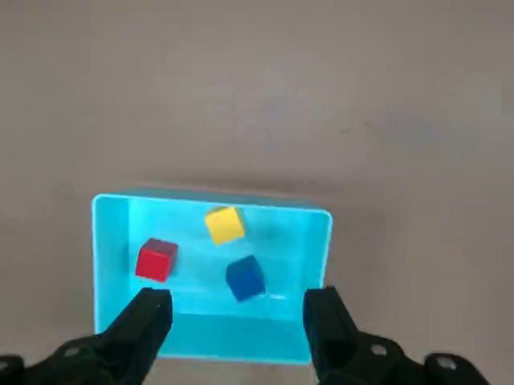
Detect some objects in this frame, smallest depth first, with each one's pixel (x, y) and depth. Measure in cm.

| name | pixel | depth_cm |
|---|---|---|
| yellow cube | [224, 224] | 46.5 |
| red cube | [157, 257] | 47.7 |
| blue cube | [244, 277] | 48.3 |
| blue plastic bin | [290, 240] | 52.7 |

